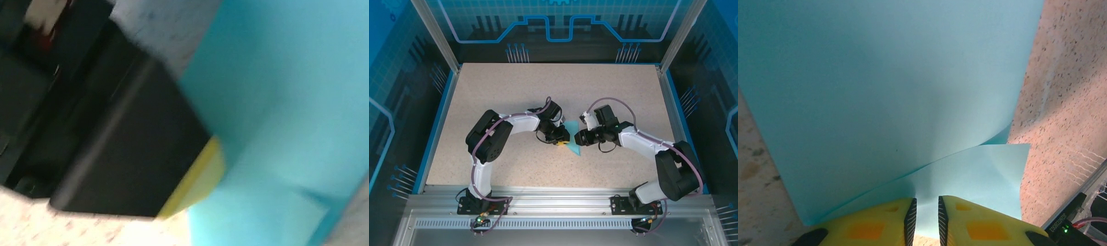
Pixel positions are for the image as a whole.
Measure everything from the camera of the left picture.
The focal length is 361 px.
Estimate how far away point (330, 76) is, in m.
0.144
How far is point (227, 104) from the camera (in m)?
0.167
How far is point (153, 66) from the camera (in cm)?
10.5
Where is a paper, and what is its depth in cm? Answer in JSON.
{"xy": [312, 92], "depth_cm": 14.7}
